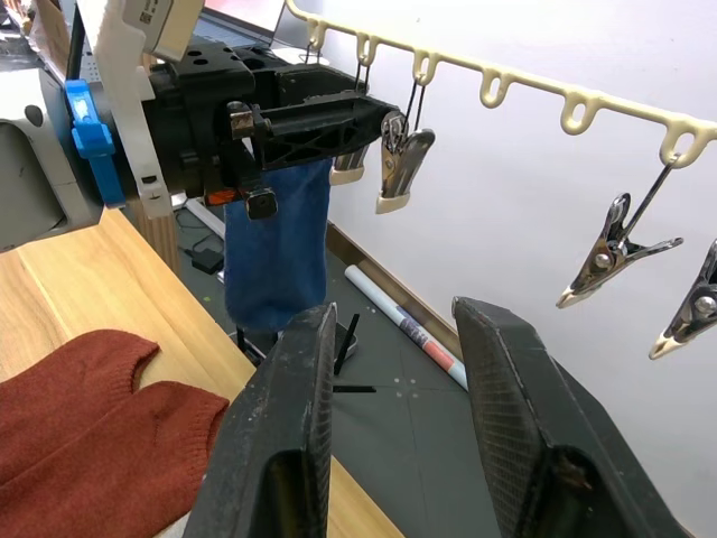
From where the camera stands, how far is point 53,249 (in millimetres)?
432

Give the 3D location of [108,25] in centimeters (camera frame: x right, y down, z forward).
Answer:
(-7.7, -7.4, 13.3)

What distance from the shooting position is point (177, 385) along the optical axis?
0.33m

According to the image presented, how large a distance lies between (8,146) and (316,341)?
0.14m

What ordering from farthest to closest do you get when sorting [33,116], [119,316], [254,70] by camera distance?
[119,316], [254,70], [33,116]

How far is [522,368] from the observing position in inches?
2.72

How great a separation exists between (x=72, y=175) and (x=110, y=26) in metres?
0.06

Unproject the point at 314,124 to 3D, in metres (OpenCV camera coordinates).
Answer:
(-0.020, -0.062, 0.193)

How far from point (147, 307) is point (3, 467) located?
0.16 m

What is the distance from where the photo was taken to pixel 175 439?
11.75 inches

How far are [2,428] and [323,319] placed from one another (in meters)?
0.31

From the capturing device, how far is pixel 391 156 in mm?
217

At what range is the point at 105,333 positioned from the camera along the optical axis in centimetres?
35.3

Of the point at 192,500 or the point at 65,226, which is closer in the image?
the point at 65,226

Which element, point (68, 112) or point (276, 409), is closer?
point (276, 409)

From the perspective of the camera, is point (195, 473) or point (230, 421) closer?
point (230, 421)

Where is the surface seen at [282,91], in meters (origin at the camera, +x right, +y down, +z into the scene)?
(-0.036, -0.081, 0.203)

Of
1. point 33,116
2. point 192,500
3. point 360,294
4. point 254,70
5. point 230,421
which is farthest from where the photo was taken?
point 360,294

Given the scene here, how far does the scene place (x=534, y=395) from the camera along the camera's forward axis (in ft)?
0.21

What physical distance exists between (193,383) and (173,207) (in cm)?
19.6

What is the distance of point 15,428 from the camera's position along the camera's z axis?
28.2 centimetres

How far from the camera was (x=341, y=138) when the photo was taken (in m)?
0.20

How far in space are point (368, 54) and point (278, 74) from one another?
0.152ft
